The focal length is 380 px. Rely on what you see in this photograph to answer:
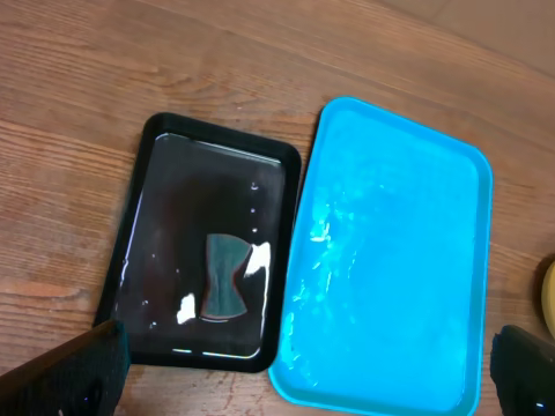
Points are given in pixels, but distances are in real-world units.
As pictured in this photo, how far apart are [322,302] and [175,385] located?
0.191 metres

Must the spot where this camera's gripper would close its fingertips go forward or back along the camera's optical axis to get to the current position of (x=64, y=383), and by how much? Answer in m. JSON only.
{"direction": "back", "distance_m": 0.019}

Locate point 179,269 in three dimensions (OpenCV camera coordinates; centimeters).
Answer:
(-11.0, 7.1, 43.9)

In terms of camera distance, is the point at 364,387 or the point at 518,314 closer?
the point at 364,387

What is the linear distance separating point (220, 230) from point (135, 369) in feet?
0.565

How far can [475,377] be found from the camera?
49.3cm

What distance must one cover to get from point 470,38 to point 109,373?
30.57 inches

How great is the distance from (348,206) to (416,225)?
0.366 ft

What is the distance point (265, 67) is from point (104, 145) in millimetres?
236

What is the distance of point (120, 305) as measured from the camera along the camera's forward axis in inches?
16.39

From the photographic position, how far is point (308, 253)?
0.484 metres

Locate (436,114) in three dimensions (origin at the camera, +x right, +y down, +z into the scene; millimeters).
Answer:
(263, -154, 598)

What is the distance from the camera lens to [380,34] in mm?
607

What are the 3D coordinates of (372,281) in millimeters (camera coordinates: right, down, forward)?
(129, 99, 498)

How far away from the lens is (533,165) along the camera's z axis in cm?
63.2

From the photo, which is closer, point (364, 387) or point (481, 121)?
point (364, 387)

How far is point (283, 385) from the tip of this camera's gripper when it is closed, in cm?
38.0

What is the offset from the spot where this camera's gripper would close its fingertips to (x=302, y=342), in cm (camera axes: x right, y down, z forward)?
(2.3, 13.0, 36.1)

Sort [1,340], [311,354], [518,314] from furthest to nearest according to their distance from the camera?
[518,314]
[311,354]
[1,340]

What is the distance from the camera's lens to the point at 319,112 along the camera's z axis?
540 mm

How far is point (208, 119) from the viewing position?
0.494m

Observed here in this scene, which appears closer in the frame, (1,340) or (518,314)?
(1,340)

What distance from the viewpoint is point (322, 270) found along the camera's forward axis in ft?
1.585

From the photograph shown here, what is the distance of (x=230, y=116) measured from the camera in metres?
0.503

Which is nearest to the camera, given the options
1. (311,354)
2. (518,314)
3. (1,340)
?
(1,340)

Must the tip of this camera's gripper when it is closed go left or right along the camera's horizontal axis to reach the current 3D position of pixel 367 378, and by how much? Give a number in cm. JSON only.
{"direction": "right", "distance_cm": 10.6}

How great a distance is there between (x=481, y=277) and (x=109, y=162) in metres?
0.529
